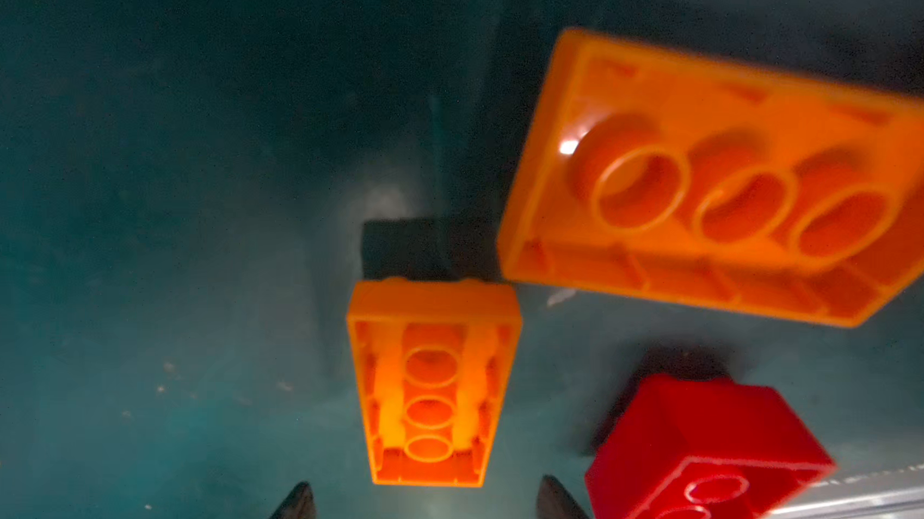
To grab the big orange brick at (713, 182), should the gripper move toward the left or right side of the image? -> Right
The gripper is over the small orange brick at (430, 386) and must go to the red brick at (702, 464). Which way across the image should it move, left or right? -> Right
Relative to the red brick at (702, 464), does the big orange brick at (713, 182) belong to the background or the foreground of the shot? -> The foreground
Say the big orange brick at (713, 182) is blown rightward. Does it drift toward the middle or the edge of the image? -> The edge
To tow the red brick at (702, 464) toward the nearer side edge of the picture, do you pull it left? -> No
